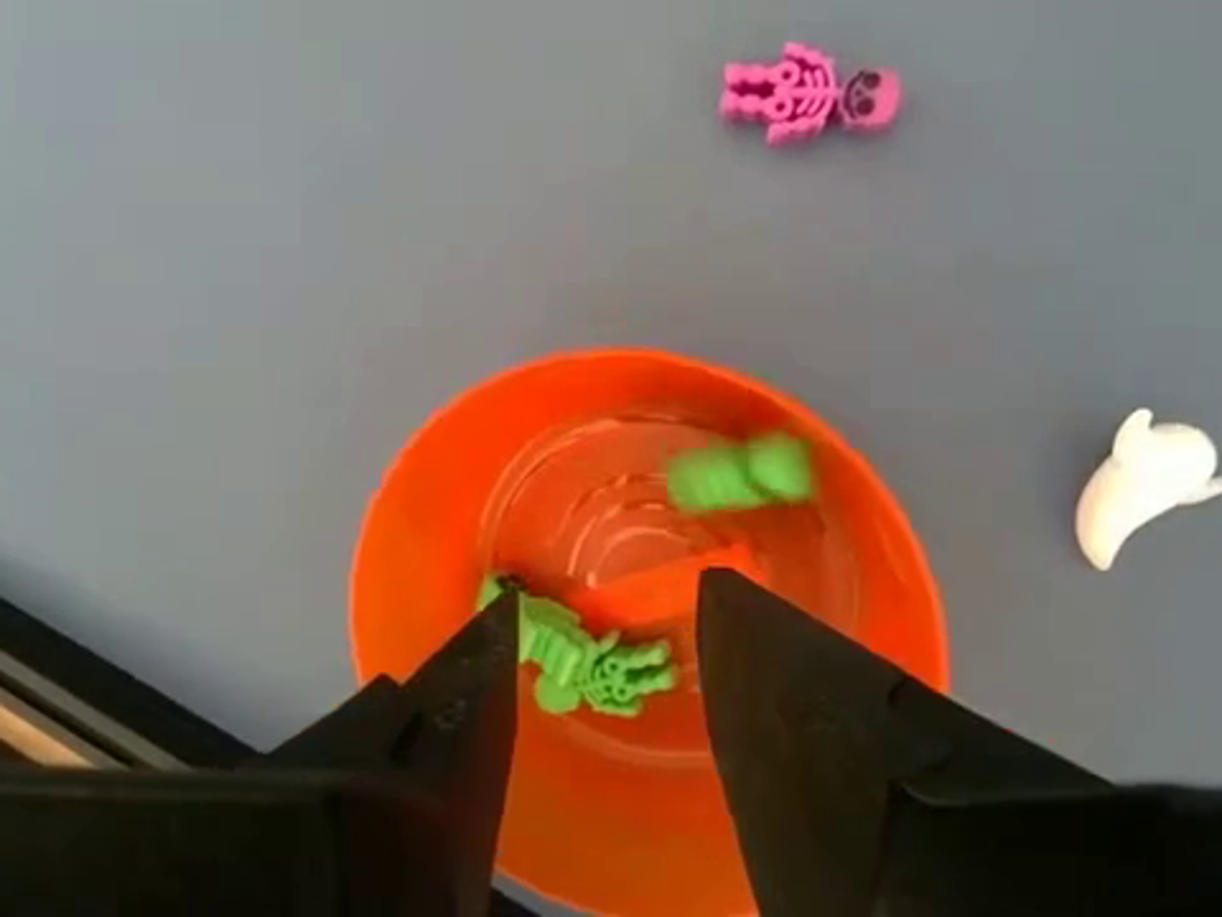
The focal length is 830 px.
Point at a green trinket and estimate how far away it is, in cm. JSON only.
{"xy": [596, 668], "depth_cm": 19.5}
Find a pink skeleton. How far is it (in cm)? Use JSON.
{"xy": [808, 95], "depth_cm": 16.4}
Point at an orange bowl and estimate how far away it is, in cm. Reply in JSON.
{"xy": [428, 551], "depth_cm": 19.1}
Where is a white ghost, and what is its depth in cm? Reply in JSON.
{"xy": [1144, 485], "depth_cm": 15.8}
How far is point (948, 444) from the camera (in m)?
0.176
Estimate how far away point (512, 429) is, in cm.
18.4
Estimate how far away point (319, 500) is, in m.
0.228
